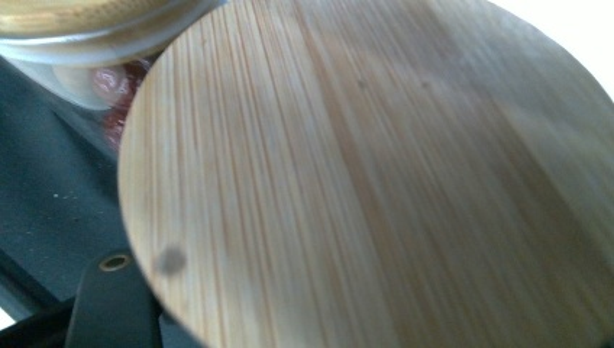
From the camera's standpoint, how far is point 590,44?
194 millimetres

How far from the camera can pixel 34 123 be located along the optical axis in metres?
0.150

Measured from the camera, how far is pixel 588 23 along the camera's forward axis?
0.202 meters
